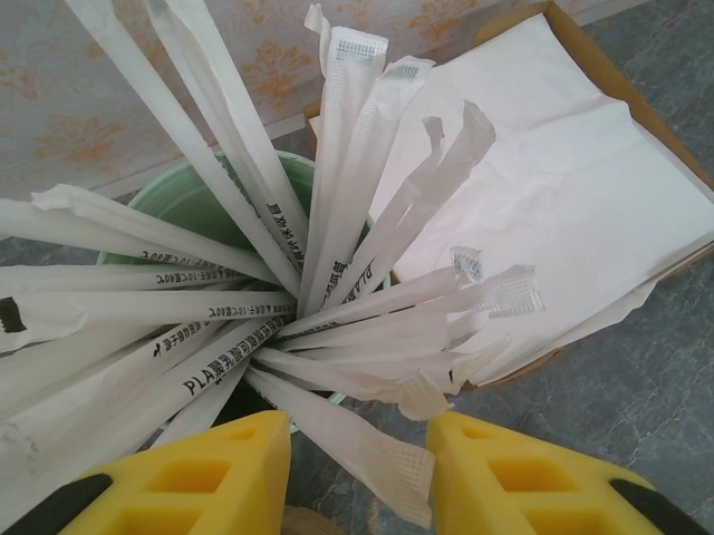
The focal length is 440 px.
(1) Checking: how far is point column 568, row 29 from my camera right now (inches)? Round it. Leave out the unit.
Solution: 13
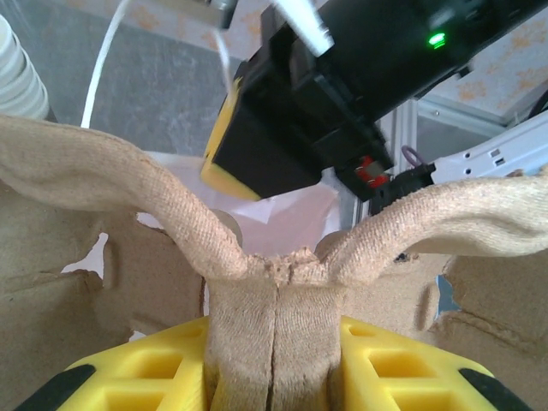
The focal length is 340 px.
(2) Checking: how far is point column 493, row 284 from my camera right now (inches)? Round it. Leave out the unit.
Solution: 4
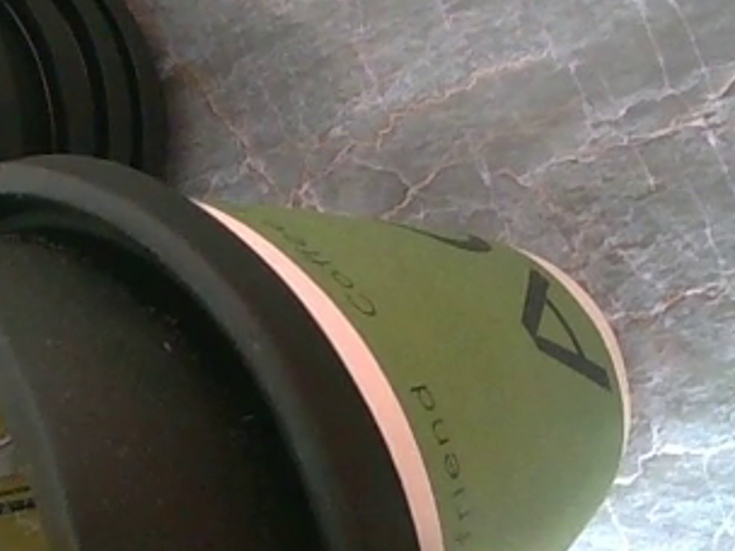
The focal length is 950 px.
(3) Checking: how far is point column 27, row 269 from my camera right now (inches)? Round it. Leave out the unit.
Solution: 4
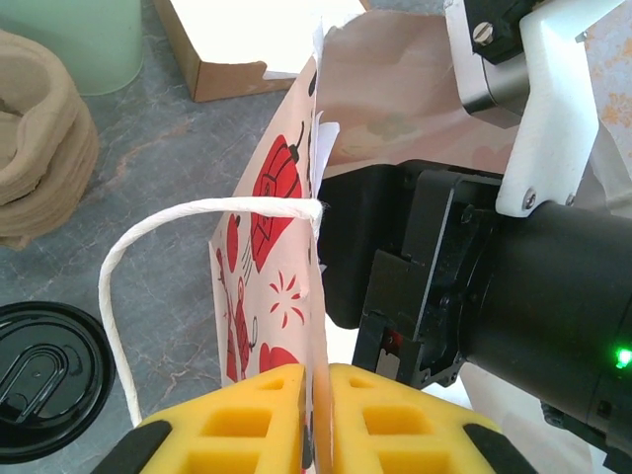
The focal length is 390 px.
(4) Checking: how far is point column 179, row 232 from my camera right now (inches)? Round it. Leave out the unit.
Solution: 13
